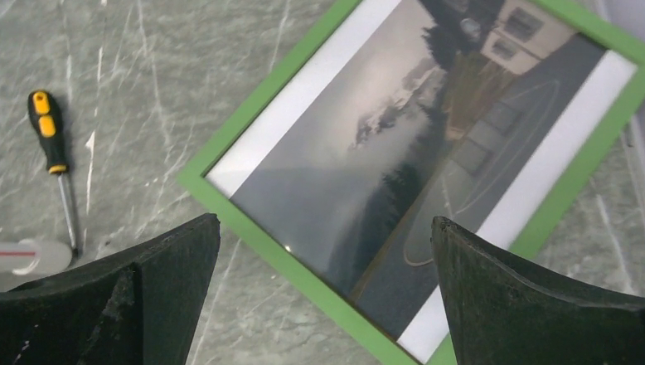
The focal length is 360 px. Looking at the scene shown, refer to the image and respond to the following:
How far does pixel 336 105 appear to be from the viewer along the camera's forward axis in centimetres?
40.1

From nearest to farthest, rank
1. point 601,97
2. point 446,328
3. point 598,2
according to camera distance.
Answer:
1. point 446,328
2. point 601,97
3. point 598,2

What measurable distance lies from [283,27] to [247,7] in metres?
0.056

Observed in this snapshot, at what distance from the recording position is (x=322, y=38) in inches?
16.33

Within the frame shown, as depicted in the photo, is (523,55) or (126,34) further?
(126,34)

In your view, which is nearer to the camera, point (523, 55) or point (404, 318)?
point (404, 318)

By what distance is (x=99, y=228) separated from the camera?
0.409 metres

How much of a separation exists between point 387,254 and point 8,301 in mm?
333

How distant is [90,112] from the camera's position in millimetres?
440

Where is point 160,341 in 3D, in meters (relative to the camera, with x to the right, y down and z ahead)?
(-0.046, 0.045, 0.103)

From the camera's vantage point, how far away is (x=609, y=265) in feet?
1.144

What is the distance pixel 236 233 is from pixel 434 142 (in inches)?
9.08

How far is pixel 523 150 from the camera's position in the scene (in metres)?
0.371

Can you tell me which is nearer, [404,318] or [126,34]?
[404,318]

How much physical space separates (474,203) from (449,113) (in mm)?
102

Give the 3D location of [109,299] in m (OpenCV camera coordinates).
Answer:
(-0.047, 0.026, 0.081)

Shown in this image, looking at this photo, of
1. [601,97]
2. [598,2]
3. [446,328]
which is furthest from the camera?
[598,2]

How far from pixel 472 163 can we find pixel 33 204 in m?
0.495

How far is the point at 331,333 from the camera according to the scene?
36.2 cm

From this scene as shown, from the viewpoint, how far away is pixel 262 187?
39.0 cm

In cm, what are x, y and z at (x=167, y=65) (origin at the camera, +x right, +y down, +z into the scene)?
(-19.0, -14.4, 44.4)

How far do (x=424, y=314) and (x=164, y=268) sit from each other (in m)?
0.302

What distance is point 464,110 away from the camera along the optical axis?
15.21 inches
